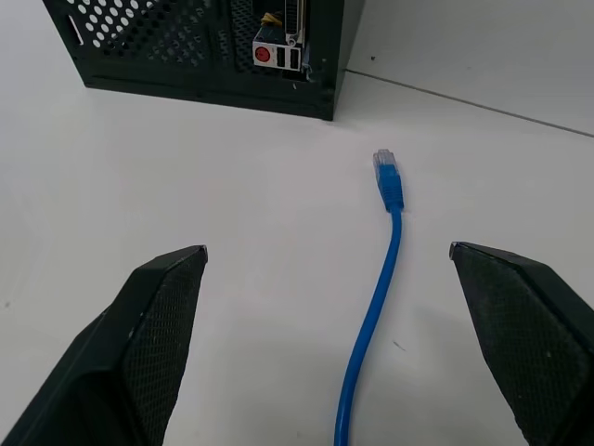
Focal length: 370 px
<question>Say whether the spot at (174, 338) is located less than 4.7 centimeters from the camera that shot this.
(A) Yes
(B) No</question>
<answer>(B)</answer>
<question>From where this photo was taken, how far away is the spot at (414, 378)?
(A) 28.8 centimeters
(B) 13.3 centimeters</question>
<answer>(B)</answer>
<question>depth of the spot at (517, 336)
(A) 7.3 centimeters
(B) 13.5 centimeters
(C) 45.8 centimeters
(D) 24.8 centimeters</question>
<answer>(A)</answer>
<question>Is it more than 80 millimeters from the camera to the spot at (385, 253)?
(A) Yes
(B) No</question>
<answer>(A)</answer>
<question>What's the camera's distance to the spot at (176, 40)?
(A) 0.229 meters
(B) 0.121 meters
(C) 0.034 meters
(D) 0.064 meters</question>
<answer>(A)</answer>
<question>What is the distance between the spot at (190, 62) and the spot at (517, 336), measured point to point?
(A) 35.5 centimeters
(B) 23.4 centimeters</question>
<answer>(B)</answer>
